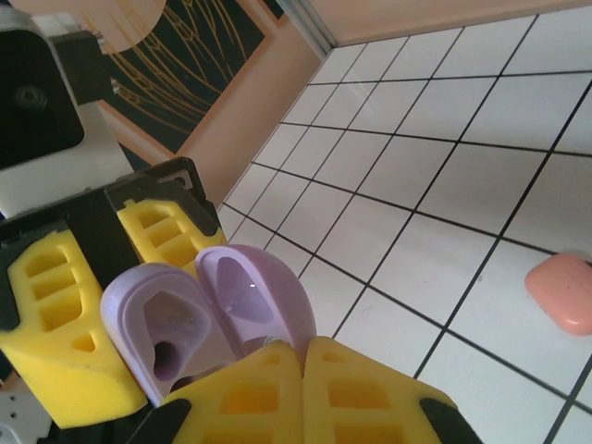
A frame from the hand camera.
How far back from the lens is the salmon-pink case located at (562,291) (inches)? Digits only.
10.5
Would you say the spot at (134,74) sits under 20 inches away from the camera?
No
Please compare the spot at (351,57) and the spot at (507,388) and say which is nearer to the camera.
spot at (507,388)
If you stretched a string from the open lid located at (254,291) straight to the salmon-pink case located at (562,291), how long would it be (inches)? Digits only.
10.9
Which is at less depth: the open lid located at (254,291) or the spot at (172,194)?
open lid located at (254,291)
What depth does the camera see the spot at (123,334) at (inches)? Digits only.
3.1
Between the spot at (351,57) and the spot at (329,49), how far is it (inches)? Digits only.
5.4
